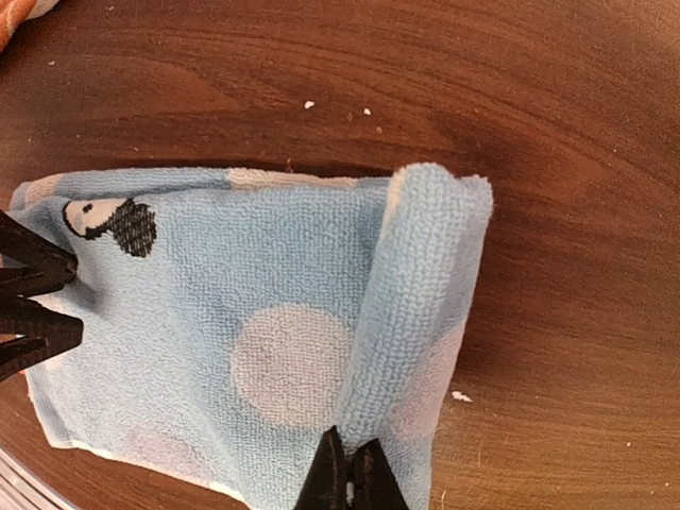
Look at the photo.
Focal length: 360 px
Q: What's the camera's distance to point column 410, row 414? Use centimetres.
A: 8.9 cm
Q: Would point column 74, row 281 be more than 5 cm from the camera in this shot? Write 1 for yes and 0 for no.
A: 1
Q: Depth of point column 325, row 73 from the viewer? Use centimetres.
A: 12.4 cm
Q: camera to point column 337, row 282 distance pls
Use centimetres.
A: 11.0 cm
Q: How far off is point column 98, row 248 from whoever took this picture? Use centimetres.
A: 11.9 cm
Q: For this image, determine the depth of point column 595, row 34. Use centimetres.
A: 11.0 cm
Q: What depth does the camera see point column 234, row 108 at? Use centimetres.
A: 12.8 cm
